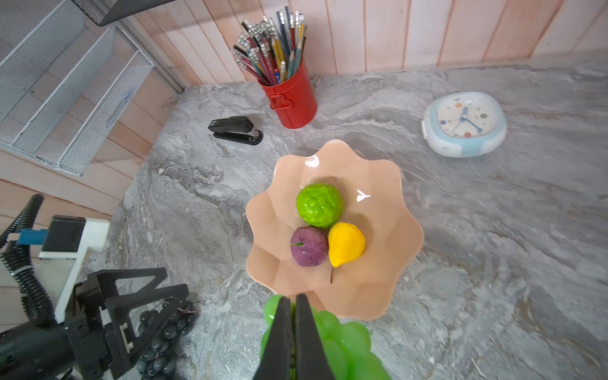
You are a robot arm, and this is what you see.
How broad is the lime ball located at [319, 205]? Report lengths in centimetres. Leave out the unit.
7.0
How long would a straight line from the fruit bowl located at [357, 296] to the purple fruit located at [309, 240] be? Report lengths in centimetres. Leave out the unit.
9.0
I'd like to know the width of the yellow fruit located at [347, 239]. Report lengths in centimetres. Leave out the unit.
5.0
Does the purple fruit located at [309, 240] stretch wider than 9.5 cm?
no
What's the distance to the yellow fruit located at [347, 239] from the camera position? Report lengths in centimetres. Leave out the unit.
29.3
